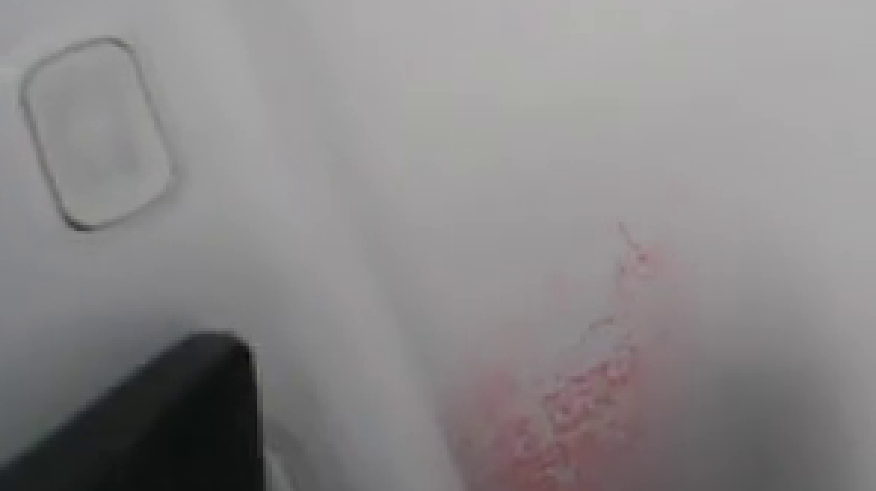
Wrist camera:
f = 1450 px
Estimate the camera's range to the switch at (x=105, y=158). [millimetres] 140 mm.
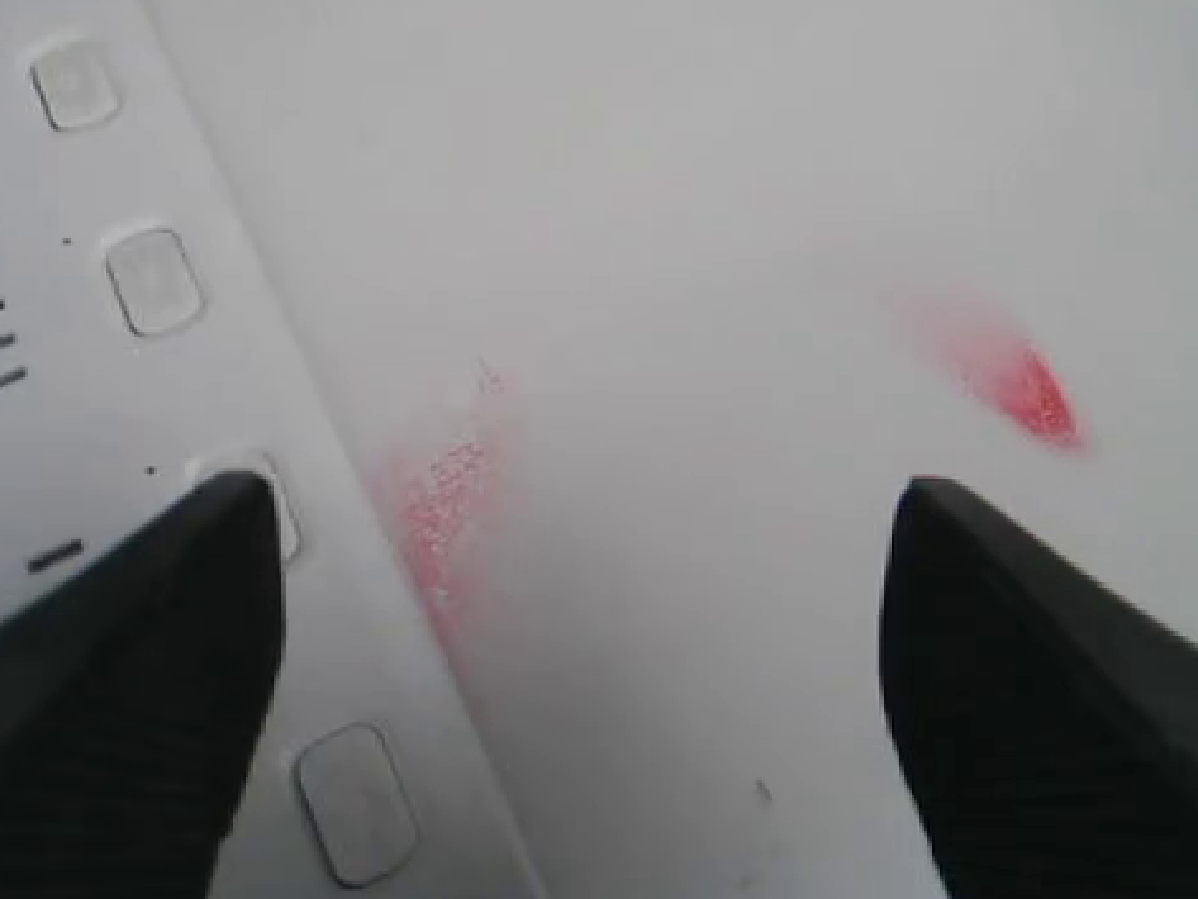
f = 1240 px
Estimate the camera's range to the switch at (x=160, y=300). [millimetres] 195 mm.
